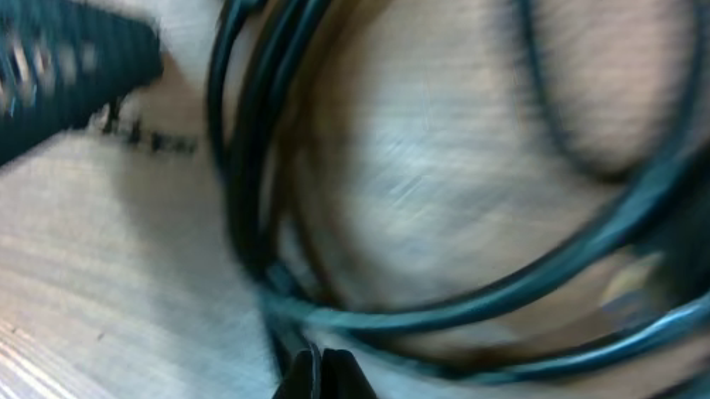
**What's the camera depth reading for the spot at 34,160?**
9.0 inches

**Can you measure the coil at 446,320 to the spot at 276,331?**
2.3 inches

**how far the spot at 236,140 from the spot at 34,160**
6.1 inches

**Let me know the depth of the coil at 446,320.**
4.4 inches

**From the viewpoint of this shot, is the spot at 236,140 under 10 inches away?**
Yes

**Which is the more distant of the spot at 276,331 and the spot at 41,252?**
The spot at 41,252

